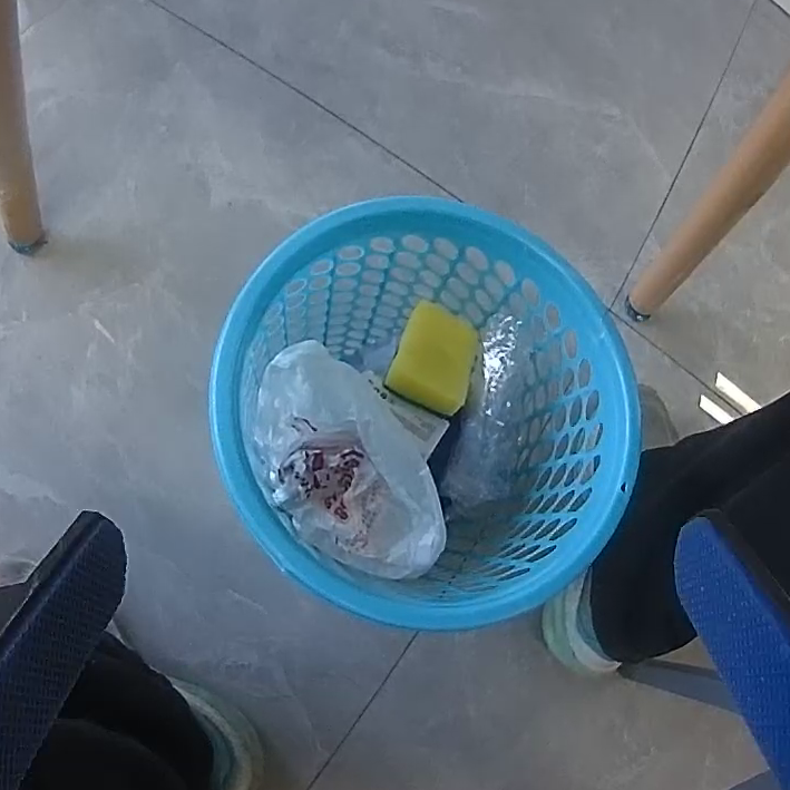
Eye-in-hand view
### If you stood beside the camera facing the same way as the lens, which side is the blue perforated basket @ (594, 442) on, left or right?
Right

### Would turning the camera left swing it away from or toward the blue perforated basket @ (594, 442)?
Away from

